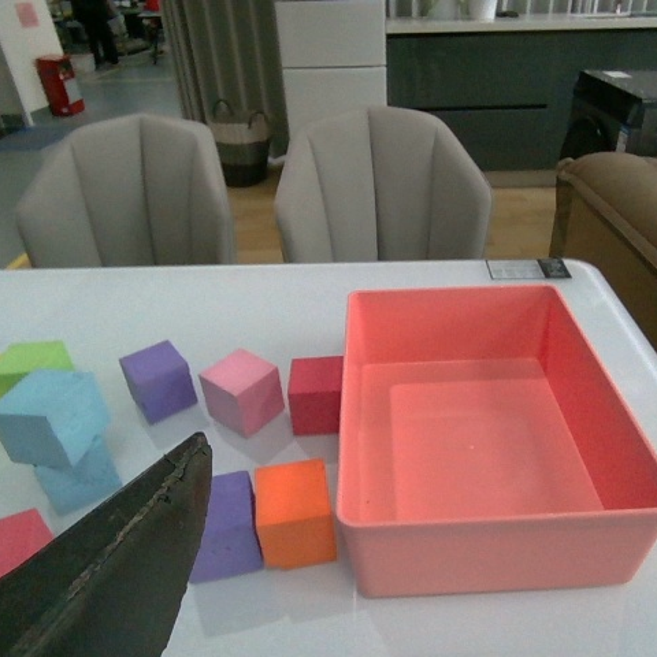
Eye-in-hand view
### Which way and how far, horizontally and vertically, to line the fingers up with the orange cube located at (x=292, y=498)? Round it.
9 centimetres to the left / 25 centimetres down

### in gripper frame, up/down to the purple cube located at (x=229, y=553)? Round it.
29 centimetres down

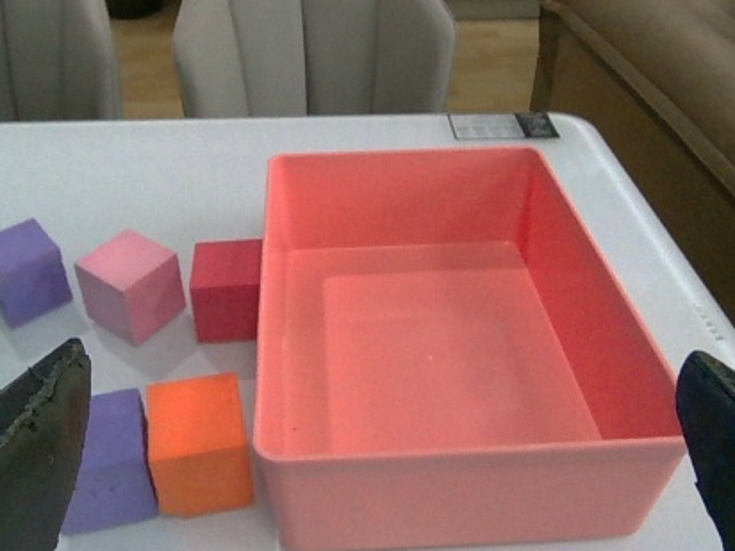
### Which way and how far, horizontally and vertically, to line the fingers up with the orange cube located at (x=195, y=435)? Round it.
9 centimetres to the left / 26 centimetres down

